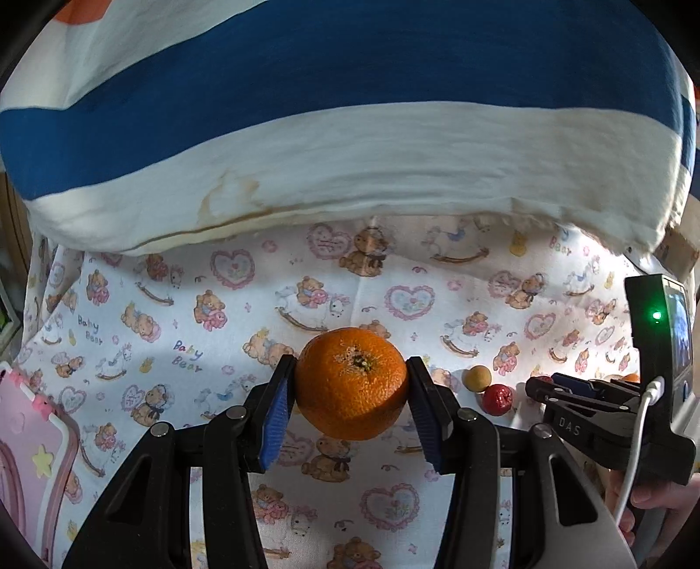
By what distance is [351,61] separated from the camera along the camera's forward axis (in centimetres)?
7.1

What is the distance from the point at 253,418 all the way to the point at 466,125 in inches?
4.83

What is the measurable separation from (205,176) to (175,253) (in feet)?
0.37

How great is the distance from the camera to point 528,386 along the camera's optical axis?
0.16 metres

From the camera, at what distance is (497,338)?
20.7cm

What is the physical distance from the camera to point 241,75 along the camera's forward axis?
0.07m

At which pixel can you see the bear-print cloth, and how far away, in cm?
(219, 307), 19.4 cm

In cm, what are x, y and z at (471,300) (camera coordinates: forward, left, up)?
(18.7, -9.2, -0.6)

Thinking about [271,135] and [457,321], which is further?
[457,321]

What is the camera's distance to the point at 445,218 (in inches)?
6.07

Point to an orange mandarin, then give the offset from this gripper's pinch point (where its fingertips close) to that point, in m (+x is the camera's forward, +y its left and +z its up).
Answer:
[352, 383], offset (-0.038, -0.002, 0.002)

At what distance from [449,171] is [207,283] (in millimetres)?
180

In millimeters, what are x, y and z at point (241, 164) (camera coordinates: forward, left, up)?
(89, 41, 49)

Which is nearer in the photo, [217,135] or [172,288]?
[217,135]

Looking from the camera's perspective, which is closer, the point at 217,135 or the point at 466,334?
the point at 217,135

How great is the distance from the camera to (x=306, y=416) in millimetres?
102

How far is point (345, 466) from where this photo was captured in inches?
5.51

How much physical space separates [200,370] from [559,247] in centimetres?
28.9

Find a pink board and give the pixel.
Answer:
[26, 460]

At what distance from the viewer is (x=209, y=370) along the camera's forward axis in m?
0.18
